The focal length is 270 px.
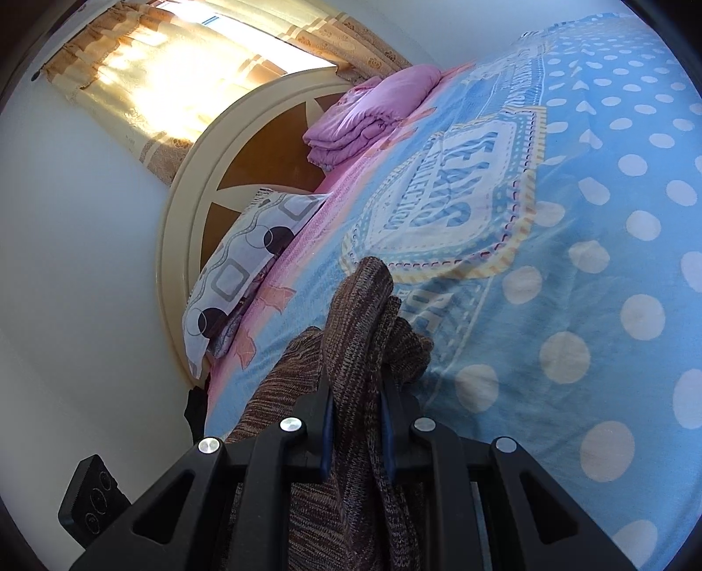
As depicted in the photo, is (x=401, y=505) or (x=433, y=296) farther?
(x=433, y=296)

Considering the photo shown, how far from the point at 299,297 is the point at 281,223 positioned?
0.31 m

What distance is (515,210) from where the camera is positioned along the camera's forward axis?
15.7 cm

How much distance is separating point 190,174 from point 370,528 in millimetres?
1000

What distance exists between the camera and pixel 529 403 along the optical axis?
0.09 m

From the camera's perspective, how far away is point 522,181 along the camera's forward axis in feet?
0.54

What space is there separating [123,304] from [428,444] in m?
0.99

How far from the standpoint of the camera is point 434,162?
1.013 feet

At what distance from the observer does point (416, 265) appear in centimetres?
20.9

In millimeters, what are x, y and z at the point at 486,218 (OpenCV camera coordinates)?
(100, -61, 176)

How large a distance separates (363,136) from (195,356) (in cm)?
76.2

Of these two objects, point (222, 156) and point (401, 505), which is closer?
point (401, 505)

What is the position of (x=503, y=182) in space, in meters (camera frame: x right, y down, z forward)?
(0.125, -0.098, 0.183)

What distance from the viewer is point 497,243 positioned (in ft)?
0.51

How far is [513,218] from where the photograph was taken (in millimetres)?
154

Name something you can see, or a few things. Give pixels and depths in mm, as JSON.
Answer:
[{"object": "knit", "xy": [355, 316], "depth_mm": 114}]

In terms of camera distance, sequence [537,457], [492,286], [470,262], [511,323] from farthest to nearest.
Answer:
[470,262] → [492,286] → [511,323] → [537,457]

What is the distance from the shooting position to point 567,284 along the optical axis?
10.6cm
